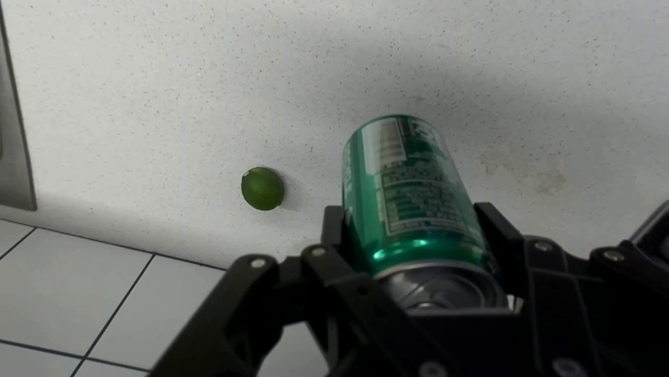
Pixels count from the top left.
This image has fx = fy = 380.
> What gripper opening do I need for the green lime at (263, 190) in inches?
2.4 inches wide.
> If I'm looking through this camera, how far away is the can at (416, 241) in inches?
I'd say 4.9 inches.
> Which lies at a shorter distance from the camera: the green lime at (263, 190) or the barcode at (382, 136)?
That's the barcode.
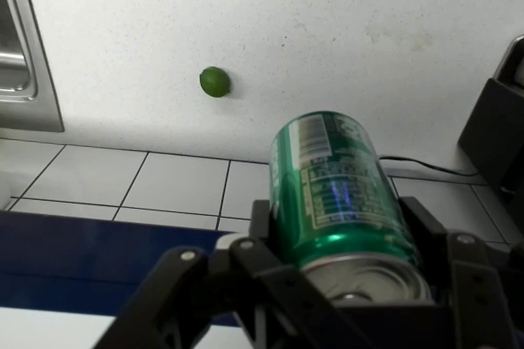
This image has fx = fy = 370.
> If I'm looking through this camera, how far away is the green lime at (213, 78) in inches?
I'd say 29.6 inches.
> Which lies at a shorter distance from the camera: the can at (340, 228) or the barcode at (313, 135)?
That's the can.
